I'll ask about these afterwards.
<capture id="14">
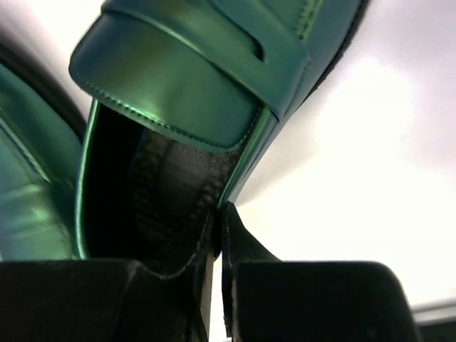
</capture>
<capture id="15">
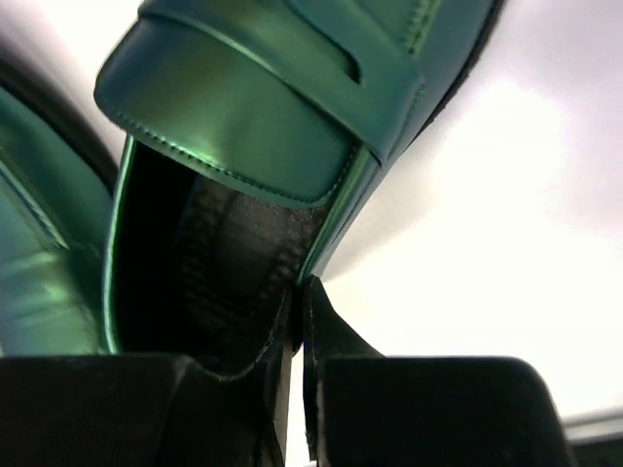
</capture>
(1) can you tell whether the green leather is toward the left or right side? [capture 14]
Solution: Left
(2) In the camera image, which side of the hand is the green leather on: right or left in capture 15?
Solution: Left
